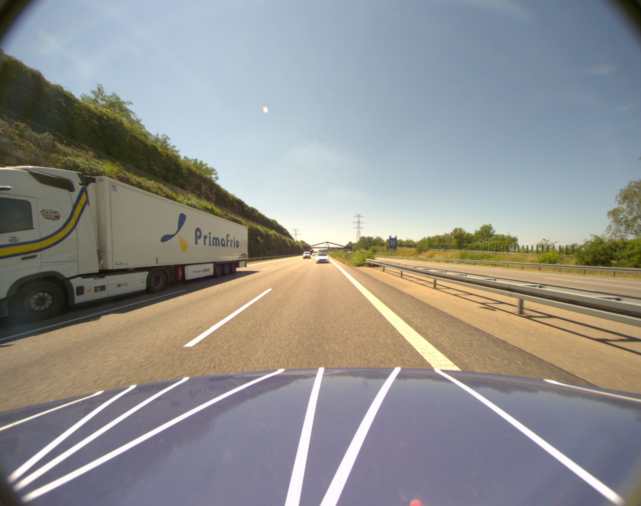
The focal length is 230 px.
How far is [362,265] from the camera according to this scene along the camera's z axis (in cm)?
2291

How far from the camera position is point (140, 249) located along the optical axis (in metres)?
8.39

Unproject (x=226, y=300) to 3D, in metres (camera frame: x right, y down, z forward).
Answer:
(-3.44, 1.62, 8.13)

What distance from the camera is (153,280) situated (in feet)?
29.7

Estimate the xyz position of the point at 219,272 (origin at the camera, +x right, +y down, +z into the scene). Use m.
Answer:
(-6.78, 1.14, 14.93)

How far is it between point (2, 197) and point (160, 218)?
4.64 metres

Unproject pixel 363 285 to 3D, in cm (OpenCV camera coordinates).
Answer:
(198, 144, 1075)

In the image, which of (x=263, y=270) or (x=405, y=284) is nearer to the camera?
(x=405, y=284)

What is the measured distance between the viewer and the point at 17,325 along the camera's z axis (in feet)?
18.4

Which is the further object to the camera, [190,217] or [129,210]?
[190,217]

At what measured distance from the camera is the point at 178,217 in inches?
418

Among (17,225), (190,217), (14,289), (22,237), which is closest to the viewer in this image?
(14,289)

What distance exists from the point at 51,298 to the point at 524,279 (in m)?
22.2

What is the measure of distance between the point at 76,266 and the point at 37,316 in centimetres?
146

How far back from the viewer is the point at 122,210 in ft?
25.0

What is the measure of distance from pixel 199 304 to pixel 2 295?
3.93 m

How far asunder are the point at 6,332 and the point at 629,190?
157 feet

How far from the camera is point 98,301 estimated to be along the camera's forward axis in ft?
22.3

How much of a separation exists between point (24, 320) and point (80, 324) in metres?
1.03

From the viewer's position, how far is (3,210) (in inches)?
192

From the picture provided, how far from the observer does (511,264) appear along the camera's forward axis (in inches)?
1056

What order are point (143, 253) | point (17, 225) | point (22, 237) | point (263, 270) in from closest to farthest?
point (22, 237) → point (17, 225) → point (143, 253) → point (263, 270)
